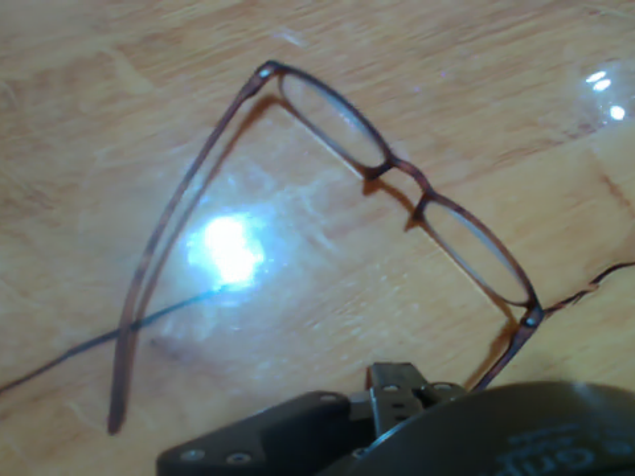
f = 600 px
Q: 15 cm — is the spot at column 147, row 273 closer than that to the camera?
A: No.
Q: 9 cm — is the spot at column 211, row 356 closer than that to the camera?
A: No.
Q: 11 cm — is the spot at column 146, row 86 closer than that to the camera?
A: No.
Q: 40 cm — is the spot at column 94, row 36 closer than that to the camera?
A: Yes.
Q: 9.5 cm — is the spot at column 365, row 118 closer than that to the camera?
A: No.
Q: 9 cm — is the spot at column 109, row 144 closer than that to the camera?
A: No.
